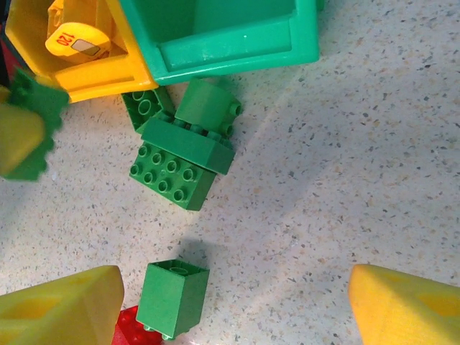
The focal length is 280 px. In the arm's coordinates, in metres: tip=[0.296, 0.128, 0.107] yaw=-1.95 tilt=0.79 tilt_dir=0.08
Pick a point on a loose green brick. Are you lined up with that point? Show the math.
Loose green brick: pixel (172, 298)
Going straight down, the gripper lands at: (297, 260)
Gap right in the image ≈ -0.073 m
Gap up in the image ≈ -0.023 m
Image right, in the arm's axes = (cos(yaw), sin(yaw)) = (cos(-1.95), sin(-1.95)) = (-0.370, -0.929)
Image up, in the arm's axes = (-sin(yaw), cos(yaw)) = (0.929, -0.370)
Move = gap right · image right + gap up · image up = -0.073 · (-0.370, -0.929) + (-0.023) · (0.929, -0.370) = (0.006, 0.076) m
New position = tip + move = (0.296, 0.128) + (0.006, 0.076) = (0.302, 0.204) m
Length of the move = √(0.006² + 0.076²) = 0.076 m
Lined up (within 0.02 m)? 0.076 ≥ 0.02, so no
